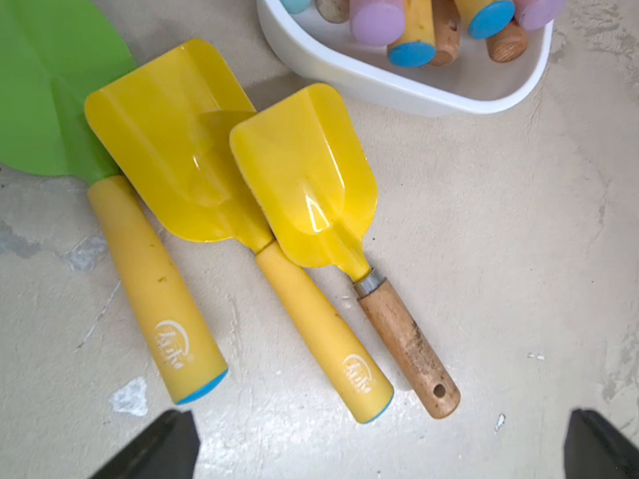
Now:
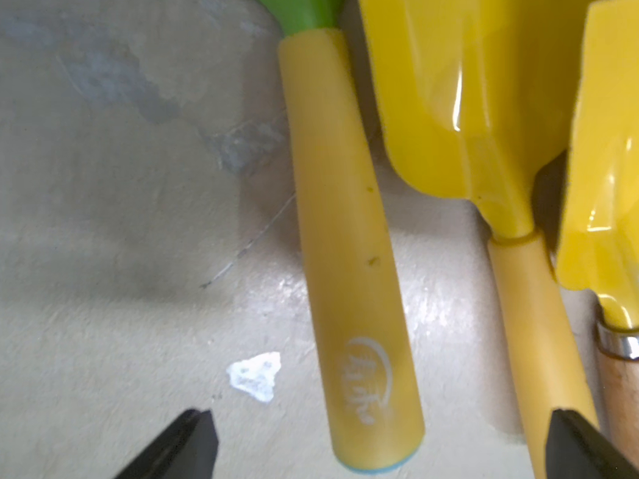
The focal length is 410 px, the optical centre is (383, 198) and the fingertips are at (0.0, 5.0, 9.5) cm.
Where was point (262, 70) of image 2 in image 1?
[85, 209]
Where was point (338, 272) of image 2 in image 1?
[139, 290]
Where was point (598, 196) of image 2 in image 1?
[309, 212]
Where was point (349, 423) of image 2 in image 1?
[170, 373]
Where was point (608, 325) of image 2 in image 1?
[352, 282]
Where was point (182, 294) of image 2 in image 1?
[65, 357]
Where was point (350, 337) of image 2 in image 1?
[157, 323]
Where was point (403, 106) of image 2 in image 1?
[167, 201]
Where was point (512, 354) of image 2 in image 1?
[288, 316]
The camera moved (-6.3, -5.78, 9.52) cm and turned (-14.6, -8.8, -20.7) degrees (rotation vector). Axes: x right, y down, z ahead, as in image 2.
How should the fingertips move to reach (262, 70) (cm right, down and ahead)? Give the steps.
In image 1: (85, 209)
Lens distortion: small
Corrected for the turn = (85, 209) rotated by (14.6, 8.8, 20.7) degrees = (191, 16)
Parallax in x = 191 - 262 = -71 px
Pixels from centre = 191 - 383 = -192 px
Depth = (focal length * move right - pixels from centre * move ahead) / parallax = (410 * (-6.3) - (-192) * 9.52) / (-71) = (-2583 - (-1827.84)) / (-71) = -755.16 / (-71) = 10.6 cm
Right of the camera ≈ -3.1 cm
Down from the camera ≈ -3.1 cm
From the fingertips = (right, down, depth) - fingertips = (-3.1, -3.1, 10.6) - (0.0, 5.0, 9.5) = (-3.1, -8.1, 1.1) cm
Between the fingers? no
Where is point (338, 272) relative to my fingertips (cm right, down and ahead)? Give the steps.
In image 1: (139, 290)
Lens distortion: small
Corrected for the turn = (139, 290) rotated by (14.6, 8.8, 20.7) degrees = (219, 109)
Parallax in y = 109 - 272 = -163 px
Pixels from centre = 109 - 198 = -89 px
Depth = (focal length * move down - pixels from centre * move ahead) / parallax = (410 * (-5.78) - (-89) * 9.52) / (-163) = (-2369.8 - (-847.28)) / (-163) = -1522.52 / (-163) = 9.3 cm
Right of the camera = (x - centre x) * depth / focal length = (338 - 383) * 9.3 / 410 = -1.0 cm
Down from the camera = (y - centre y) * depth / focal length = (272 - 198) * 9.3 / 410 = 1.7 cm
From the fingertips = (right, down, depth) - fingertips = (-1.0, 1.7, 9.3) - (0.0, 5.0, 9.5) = (-1.0, -3.3, -0.2) cm
Between the fingers? no
